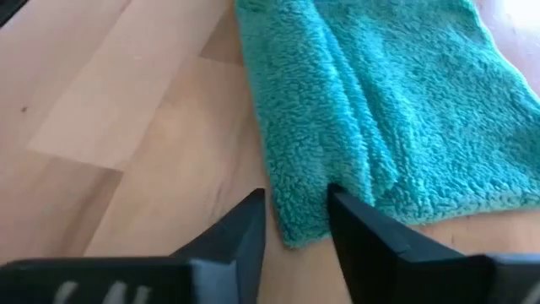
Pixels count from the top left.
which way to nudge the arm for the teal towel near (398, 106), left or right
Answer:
right
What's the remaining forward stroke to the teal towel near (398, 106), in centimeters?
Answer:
2.7 centimeters
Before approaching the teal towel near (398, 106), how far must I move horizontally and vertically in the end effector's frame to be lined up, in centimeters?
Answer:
right by 4.7 centimeters, then up by 3.2 centimeters
